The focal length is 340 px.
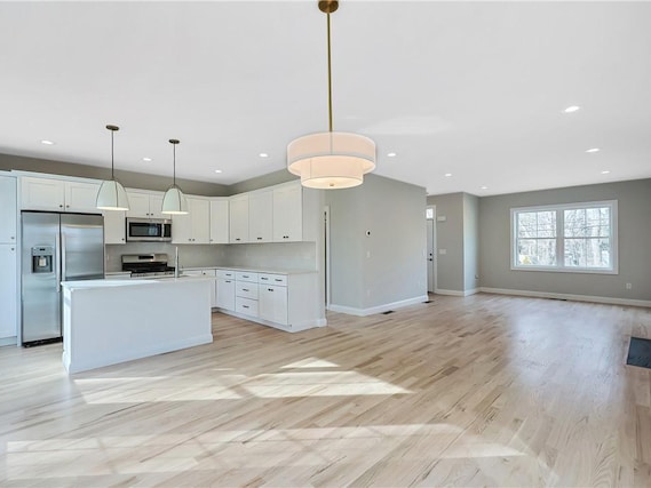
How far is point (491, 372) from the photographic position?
3471mm

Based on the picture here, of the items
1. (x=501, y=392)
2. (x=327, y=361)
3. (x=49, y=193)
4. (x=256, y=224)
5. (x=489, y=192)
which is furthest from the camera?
(x=489, y=192)

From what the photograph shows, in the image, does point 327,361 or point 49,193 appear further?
point 49,193

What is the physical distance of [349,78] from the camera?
2.75 metres

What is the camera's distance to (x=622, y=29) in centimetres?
220

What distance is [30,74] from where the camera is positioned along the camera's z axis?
8.64ft

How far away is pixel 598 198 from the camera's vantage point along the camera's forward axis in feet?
24.9

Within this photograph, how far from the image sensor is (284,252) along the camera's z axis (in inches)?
242

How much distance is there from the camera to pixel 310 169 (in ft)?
7.00

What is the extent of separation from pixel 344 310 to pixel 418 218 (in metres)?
2.71

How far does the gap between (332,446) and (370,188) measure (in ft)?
15.7

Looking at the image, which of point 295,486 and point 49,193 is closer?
point 295,486

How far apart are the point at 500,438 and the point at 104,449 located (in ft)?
8.34

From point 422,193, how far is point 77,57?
6.63 meters

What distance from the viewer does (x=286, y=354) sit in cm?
401

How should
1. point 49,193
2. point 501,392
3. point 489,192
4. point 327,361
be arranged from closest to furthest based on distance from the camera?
point 501,392, point 327,361, point 49,193, point 489,192

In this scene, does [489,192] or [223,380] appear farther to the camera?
[489,192]

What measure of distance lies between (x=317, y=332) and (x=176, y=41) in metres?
3.96

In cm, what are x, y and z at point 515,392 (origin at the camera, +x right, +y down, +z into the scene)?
(164, 128, 299)

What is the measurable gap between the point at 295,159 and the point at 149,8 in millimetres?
1182

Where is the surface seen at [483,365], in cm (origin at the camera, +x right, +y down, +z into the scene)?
(167, 129, 367)

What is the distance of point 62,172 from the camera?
5260mm

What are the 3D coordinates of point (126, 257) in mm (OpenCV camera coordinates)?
(-3440, 236, 5836)
